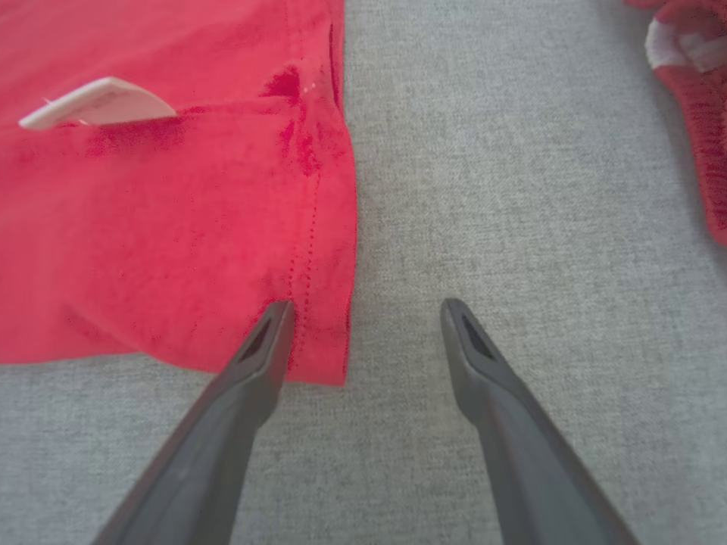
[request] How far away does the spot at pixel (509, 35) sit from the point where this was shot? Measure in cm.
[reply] ~14.6 centimeters
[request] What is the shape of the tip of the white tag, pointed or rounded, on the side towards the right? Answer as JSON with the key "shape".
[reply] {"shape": "pointed"}
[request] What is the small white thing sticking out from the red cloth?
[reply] It looks like a fabric label or tag.
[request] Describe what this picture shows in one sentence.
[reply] Two dark gripper fingers reach over a grey woven surface, with a red piece of cloth with a white tag on the left and another red fabric item at the upper right.
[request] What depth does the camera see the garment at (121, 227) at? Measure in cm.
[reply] ~12.6 centimeters
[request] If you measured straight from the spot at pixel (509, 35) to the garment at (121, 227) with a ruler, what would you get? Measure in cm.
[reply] ~15.9 centimeters
